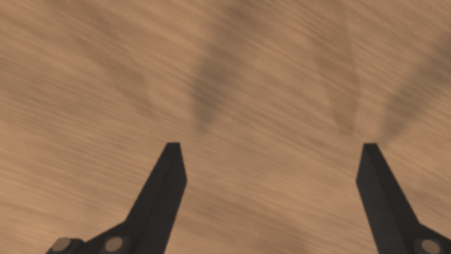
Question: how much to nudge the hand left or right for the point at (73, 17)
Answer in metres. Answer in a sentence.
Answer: Measured sideways from the fingers, the position of the point at (73, 17) is 0.075 m to the left.

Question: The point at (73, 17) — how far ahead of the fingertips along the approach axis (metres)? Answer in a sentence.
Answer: The forward offset of the point at (73, 17) from the gripper's fingertips along the gripper's pointing direction is 0.012 m.

